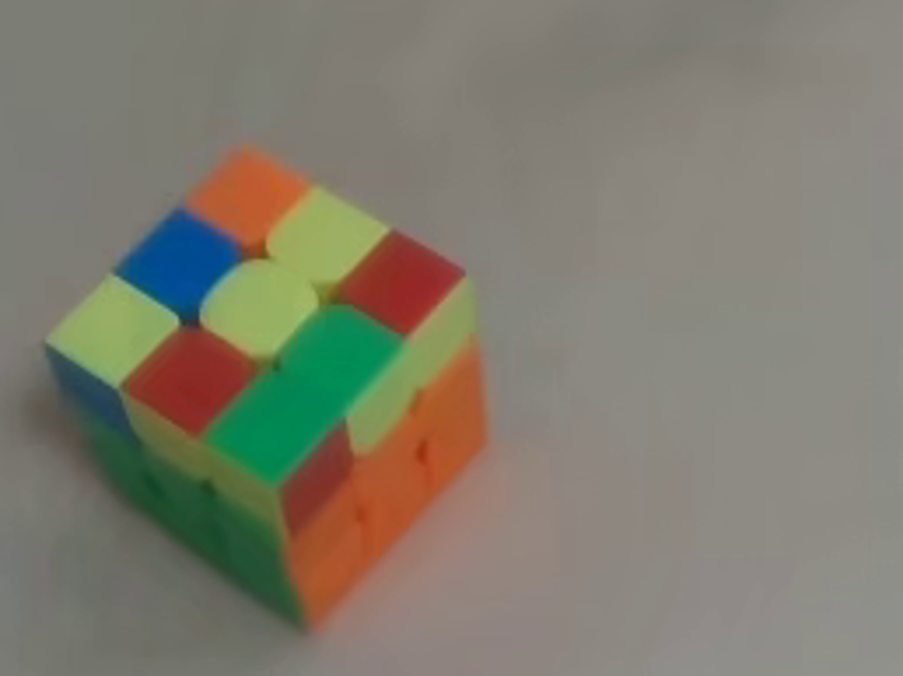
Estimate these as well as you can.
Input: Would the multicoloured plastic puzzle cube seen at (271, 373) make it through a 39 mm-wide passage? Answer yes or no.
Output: no
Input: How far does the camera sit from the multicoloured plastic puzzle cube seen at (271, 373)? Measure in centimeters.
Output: 37.6 cm
